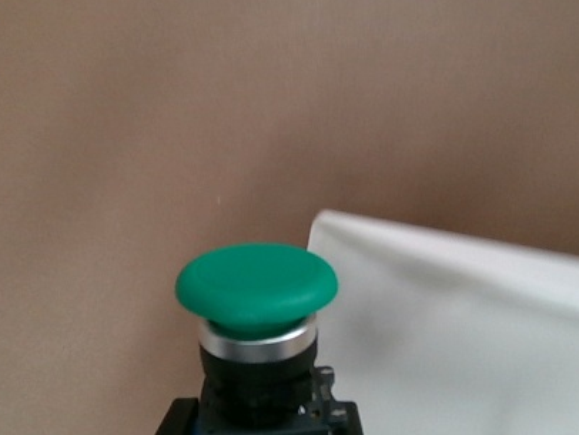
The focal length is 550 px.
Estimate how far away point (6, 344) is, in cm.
35.7
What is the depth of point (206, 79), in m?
0.299
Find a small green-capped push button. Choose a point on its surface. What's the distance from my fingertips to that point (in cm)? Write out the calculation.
Where the fingertips would meet: at (268, 434), depth ≈ 16.4 cm
Small green-capped push button: at (254, 288), depth ≈ 12.8 cm
Forward = object depth − fingertip depth = 12.8 − 16.4 = -3.6 cm
Right of the fingertips ≈ -0.1 cm
Down from the fingertips ≈ -4.7 cm
Straight-line distance = √(forward² + right² + down²) = √((-3.6)² + (-0.1)² + (-4.7)²) = 5.9 cm
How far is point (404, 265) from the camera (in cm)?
22.7
